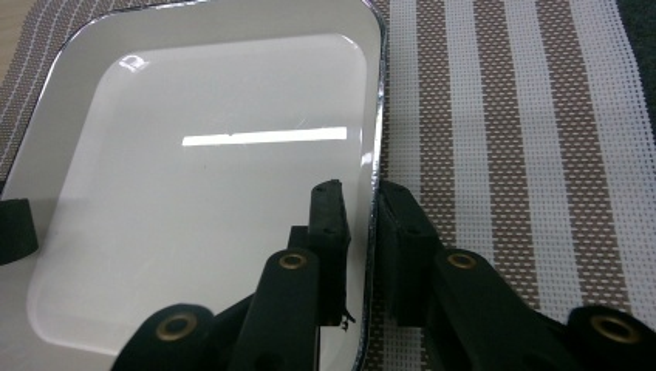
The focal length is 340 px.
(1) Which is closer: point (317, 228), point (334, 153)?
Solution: point (317, 228)
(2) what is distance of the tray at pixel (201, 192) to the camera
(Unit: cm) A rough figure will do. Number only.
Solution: 12
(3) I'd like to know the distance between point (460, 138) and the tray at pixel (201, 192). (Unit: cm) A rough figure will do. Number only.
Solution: 10
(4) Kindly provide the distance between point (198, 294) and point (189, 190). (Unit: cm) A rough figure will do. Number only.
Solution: 4
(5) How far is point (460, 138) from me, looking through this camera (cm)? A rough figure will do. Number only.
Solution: 12
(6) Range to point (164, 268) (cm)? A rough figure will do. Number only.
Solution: 11
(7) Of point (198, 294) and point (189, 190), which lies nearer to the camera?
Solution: point (198, 294)
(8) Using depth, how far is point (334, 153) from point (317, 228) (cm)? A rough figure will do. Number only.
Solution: 5
